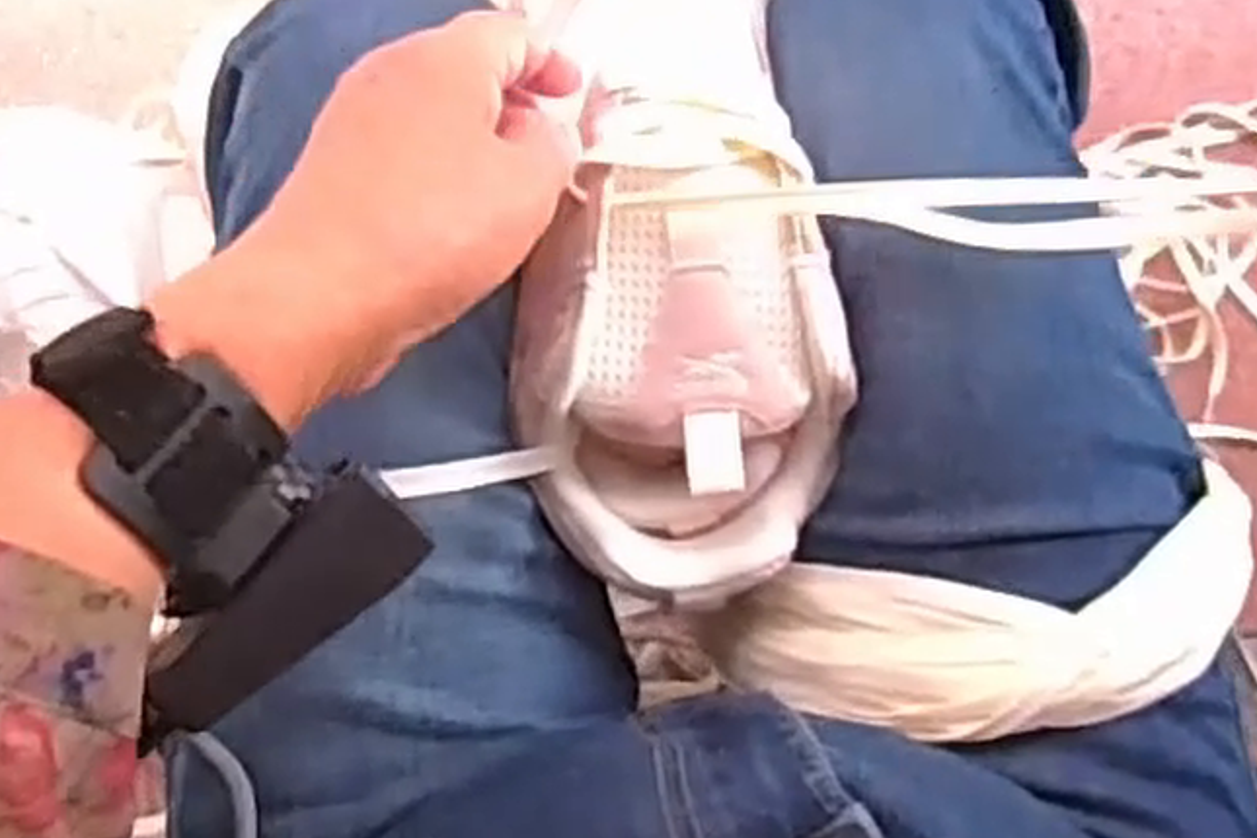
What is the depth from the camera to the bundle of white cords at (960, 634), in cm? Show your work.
Opposite edges: (713, 669), (1251, 535)
Real size parallel to the image plane ~ 16.9 cm
Size in the image = sqrt((1251 - 713)**2 + (669 - 535)**2) = 554 px
Focal length ~ 1470 px
Distance from the camera = focal length * real size / size in the image = 1470 * 16.9 / 554 = 44.8 cm
